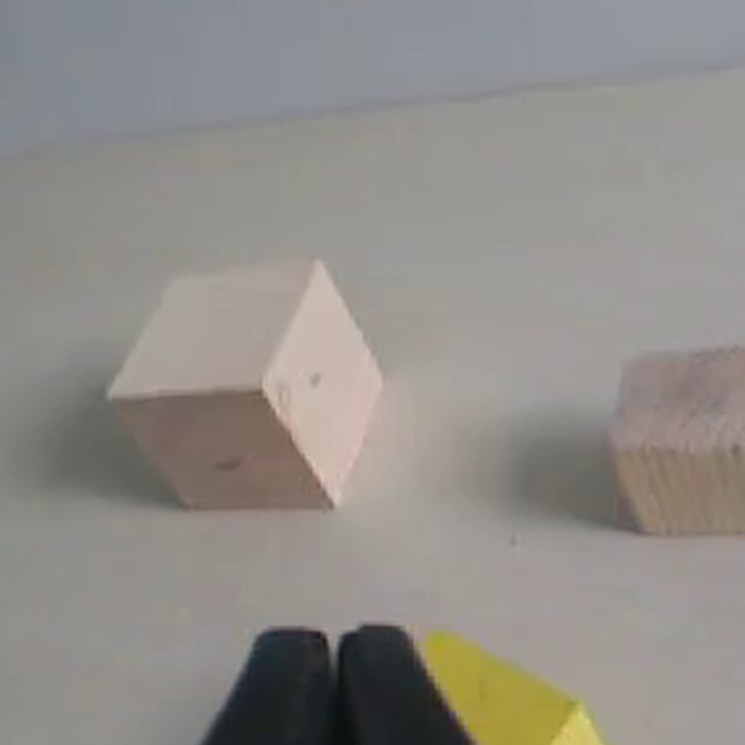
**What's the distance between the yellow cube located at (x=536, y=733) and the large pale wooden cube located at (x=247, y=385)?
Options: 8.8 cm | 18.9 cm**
18.9 cm

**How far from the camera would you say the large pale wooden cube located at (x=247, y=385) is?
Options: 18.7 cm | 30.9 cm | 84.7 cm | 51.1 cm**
51.1 cm

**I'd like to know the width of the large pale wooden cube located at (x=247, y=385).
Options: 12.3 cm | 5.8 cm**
12.3 cm

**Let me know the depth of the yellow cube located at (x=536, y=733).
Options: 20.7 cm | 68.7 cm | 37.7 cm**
37.7 cm

